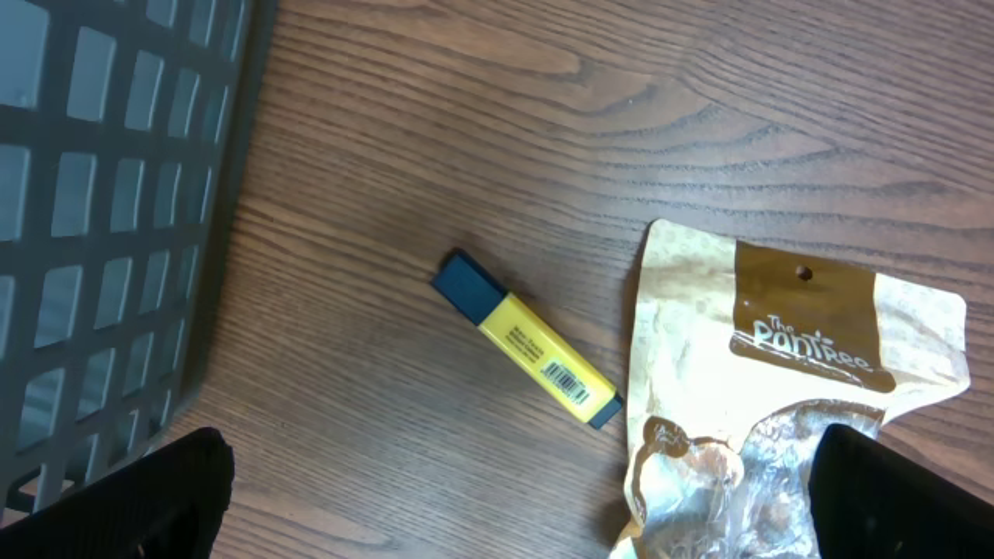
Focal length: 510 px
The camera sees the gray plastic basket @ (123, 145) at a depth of sixteen centimetres.
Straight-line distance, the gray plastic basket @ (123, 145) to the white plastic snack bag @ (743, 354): twenty-five centimetres.
